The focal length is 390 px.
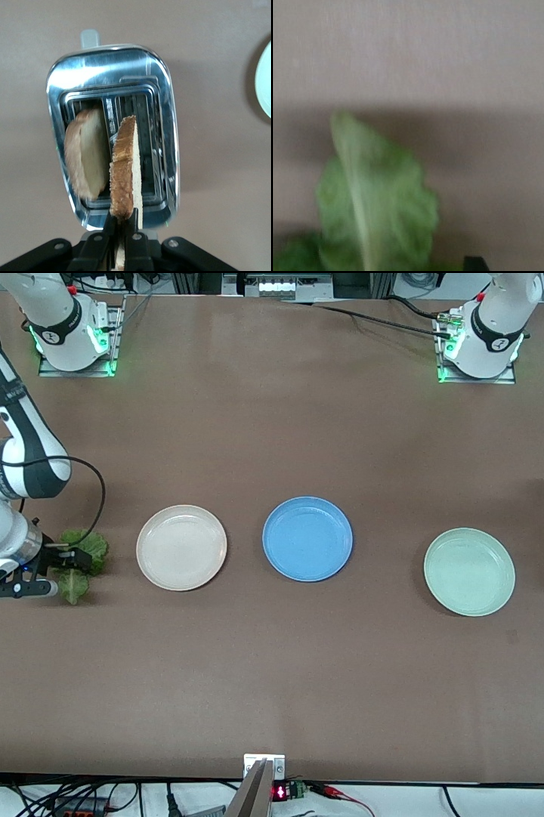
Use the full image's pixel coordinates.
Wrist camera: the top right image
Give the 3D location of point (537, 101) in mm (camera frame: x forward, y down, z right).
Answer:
(194, -17, 63)

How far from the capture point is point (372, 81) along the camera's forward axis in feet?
0.629

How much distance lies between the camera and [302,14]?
18.7cm

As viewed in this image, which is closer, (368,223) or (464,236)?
(368,223)

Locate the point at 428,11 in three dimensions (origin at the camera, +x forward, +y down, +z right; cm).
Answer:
(18.8, -6.1, 1.0)

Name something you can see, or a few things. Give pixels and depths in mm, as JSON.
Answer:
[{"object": "lettuce leaf", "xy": [372, 252], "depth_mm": 185}]

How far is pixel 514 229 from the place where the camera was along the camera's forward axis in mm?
203

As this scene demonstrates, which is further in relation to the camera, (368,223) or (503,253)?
(503,253)

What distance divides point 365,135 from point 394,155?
1.7 cm

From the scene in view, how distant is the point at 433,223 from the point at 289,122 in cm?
8.9

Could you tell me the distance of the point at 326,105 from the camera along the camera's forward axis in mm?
193

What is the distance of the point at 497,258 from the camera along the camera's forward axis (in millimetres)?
206

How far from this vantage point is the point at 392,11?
0.187m

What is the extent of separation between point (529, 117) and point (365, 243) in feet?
0.330

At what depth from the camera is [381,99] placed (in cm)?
19.3

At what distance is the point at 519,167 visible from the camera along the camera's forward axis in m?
0.198
